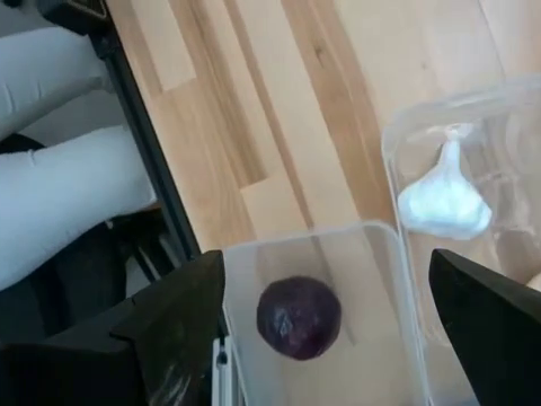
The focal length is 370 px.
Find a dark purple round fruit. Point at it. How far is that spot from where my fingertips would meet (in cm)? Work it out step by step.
Where the fingertips would meet: at (328, 267), depth ≈ 10.9 cm
Dark purple round fruit: at (298, 308), depth ≈ 26.7 cm
Ahead = object depth − fingertip depth = 26.7 − 10.9 = 15.8 cm
Right of the fingertips ≈ -0.7 cm
Down from the fingertips ≈ 5.7 cm
Distance = √(ahead² + right² + down²) = √(15.8² + (-0.7)² + 5.7²) = 16.8 cm
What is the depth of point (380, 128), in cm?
28.3
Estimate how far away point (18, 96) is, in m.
0.66
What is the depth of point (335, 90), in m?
0.29
